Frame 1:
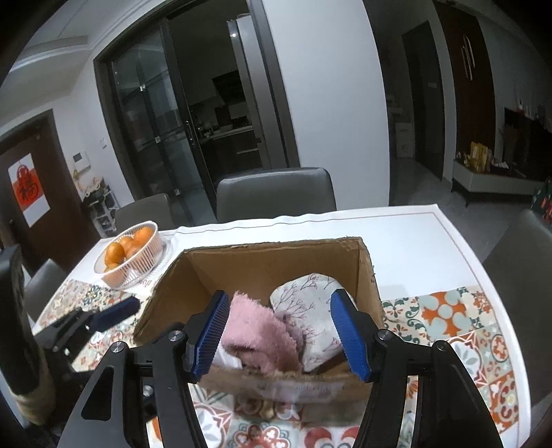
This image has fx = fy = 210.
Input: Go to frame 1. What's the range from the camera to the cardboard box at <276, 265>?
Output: About 255 millimetres
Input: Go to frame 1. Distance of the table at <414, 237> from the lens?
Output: About 405 millimetres
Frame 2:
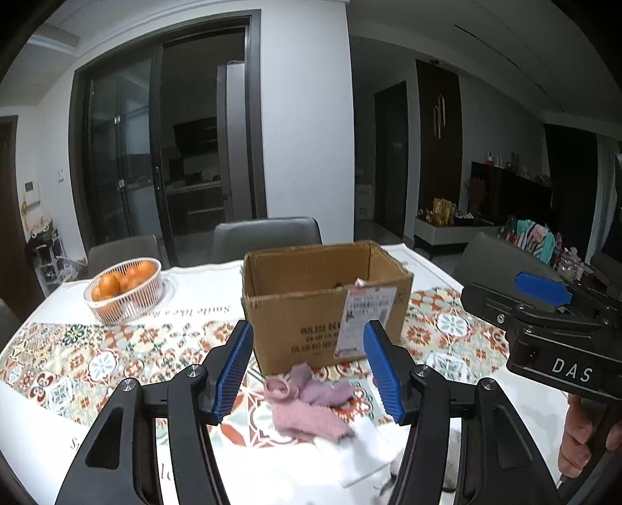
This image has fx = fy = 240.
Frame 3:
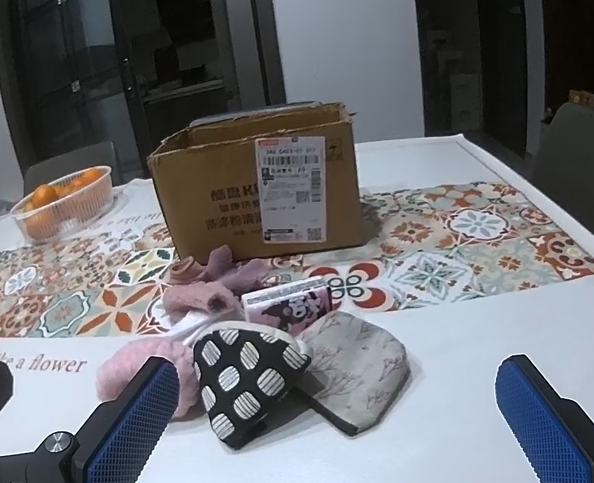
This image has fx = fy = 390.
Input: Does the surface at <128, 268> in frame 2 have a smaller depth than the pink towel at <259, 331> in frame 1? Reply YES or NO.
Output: NO
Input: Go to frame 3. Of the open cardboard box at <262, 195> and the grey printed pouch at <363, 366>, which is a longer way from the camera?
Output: The open cardboard box
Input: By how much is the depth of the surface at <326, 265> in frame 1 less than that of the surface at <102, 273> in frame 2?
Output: 291 millimetres
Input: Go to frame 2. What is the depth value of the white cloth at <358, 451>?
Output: About 223 millimetres
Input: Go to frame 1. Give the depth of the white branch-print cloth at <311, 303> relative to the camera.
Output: About 205 millimetres
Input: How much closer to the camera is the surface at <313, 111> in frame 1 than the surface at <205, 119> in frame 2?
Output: 1674 millimetres
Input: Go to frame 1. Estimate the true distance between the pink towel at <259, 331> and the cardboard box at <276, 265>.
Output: About 103 millimetres
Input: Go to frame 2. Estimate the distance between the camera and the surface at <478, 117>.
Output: About 2071 millimetres
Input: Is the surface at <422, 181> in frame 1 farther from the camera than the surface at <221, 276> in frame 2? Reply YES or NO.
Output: YES
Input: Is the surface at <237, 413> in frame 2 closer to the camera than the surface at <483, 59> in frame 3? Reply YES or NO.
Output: YES
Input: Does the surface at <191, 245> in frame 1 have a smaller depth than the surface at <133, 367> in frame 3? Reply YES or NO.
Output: NO
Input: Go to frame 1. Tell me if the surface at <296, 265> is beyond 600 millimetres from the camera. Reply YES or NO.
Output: NO
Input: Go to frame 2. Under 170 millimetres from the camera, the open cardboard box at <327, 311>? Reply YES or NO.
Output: NO
